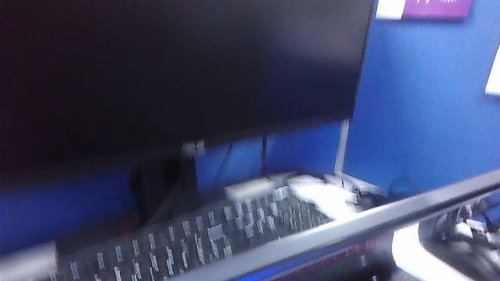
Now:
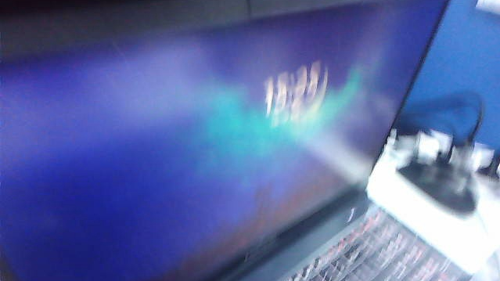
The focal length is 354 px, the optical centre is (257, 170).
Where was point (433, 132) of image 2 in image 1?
[465, 218]
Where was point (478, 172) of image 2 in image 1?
out of view
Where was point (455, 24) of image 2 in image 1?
[471, 118]
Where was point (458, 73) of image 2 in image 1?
[483, 163]
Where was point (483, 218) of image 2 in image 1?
out of view
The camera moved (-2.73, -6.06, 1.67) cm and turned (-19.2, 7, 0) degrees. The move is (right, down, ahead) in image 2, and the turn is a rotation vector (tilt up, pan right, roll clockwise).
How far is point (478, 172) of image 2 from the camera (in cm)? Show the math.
In image 1: out of view, so can't triangulate
Depth by eye ≈ 52.9 cm
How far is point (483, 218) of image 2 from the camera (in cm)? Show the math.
In image 1: out of view, so can't triangulate
Depth by eye ≈ 45.1 cm
